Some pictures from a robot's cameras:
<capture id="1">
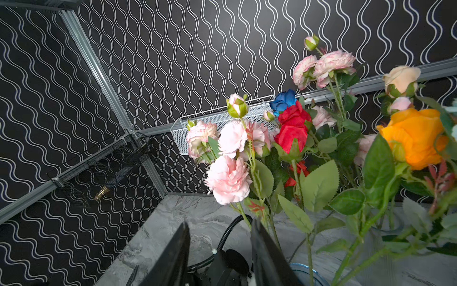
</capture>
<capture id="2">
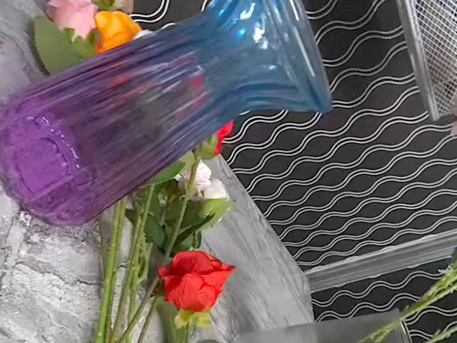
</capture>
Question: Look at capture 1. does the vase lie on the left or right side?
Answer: right

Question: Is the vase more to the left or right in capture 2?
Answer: left

